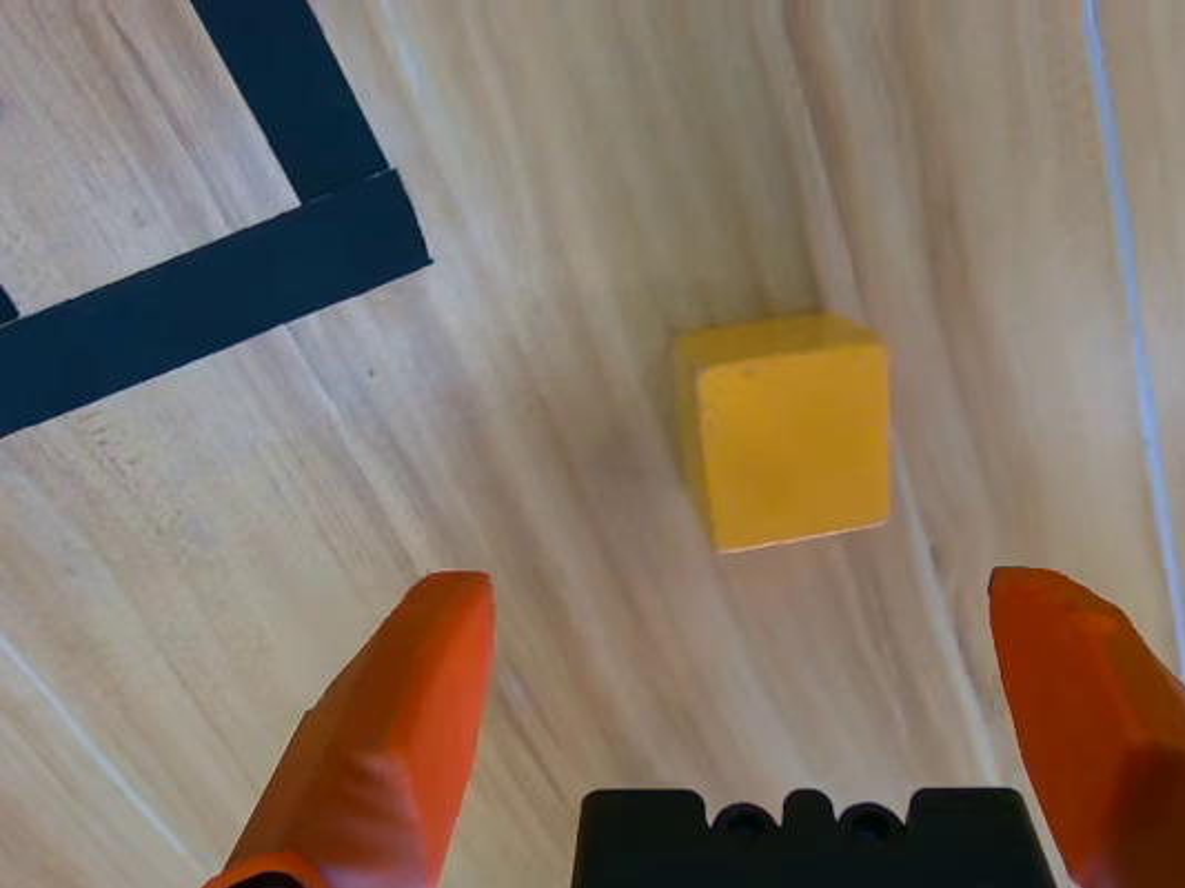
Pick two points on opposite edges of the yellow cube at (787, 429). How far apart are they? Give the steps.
Real size ~ 4.9 cm
Edge pixels: (774, 320), (801, 538)
Size in pixels = sqrt((801 - 774)**2 + (538 - 320)**2) = 220 px
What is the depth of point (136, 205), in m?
0.174
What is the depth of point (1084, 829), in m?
0.114
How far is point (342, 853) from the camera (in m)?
0.092
